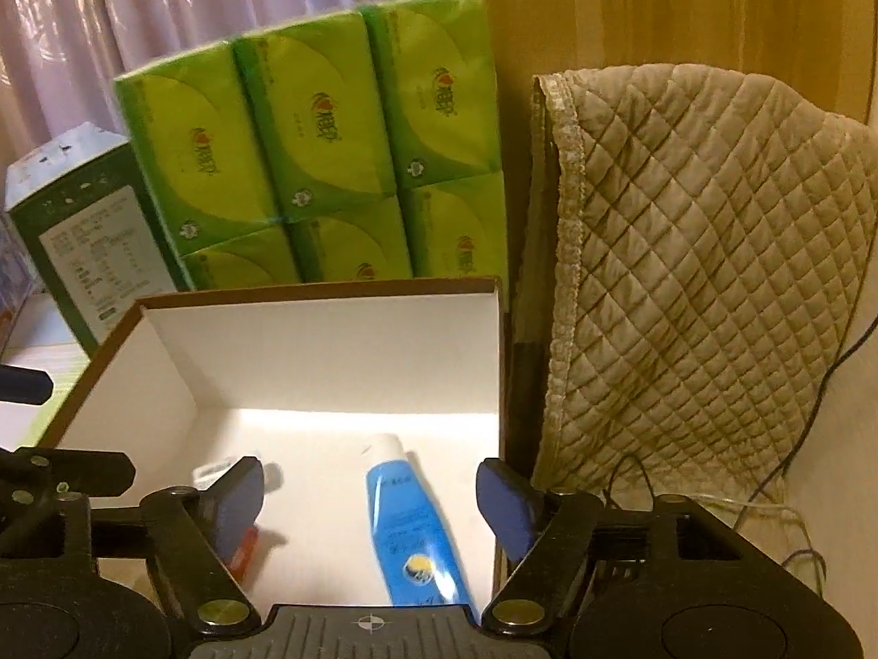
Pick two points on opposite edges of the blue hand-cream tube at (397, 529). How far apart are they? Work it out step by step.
Actual span ~ 4.1 cm
Edges: (372, 538), (438, 516)
Apparent span = sqrt((438 - 372)**2 + (538 - 516)**2) = 70 px
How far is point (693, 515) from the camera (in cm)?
7.4
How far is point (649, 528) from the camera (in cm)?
7.5
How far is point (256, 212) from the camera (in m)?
0.329
